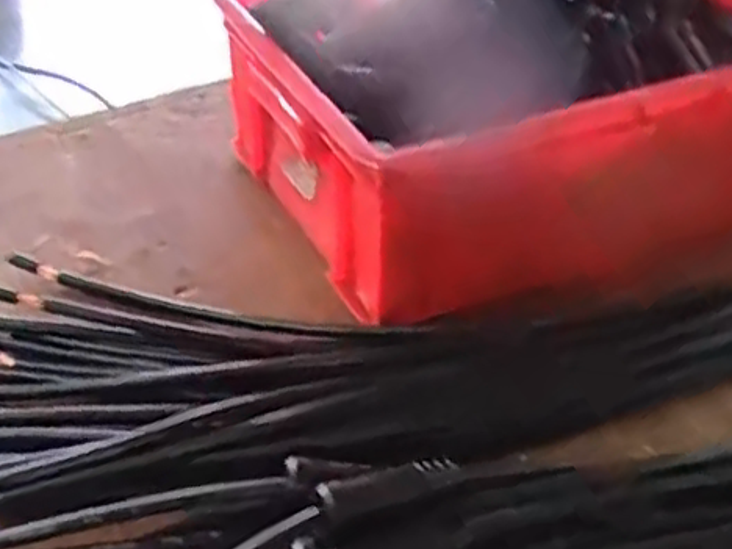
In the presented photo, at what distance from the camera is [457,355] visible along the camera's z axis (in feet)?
1.92

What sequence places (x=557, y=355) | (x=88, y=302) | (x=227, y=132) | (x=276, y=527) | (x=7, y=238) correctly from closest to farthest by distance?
1. (x=276, y=527)
2. (x=557, y=355)
3. (x=88, y=302)
4. (x=7, y=238)
5. (x=227, y=132)

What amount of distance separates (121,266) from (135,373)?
161 millimetres

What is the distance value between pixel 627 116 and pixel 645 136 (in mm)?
30

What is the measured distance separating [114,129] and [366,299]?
344 millimetres

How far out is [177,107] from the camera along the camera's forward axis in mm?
923

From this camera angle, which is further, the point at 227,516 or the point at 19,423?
the point at 19,423

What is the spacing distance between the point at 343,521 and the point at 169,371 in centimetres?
17.6

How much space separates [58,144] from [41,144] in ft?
0.05

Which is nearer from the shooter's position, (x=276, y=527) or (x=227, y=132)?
(x=276, y=527)

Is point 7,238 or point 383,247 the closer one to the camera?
point 383,247

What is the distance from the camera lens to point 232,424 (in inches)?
21.19

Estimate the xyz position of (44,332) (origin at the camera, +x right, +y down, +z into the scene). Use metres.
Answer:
(-0.221, 0.040, 0.631)

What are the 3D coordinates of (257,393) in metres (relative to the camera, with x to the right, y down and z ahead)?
(-0.065, 0.071, 0.555)

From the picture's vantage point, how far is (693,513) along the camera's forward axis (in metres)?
0.50

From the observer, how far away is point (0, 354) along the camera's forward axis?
0.62 meters

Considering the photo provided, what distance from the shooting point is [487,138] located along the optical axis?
1.902 ft

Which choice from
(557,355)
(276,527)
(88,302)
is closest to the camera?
(276,527)

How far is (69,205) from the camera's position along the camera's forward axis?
77.9 cm

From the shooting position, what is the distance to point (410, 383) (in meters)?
0.57

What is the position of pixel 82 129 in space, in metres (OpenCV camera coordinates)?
(-0.269, -0.137, 0.883)

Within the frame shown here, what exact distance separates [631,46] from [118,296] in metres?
0.44

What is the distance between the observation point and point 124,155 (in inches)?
33.45
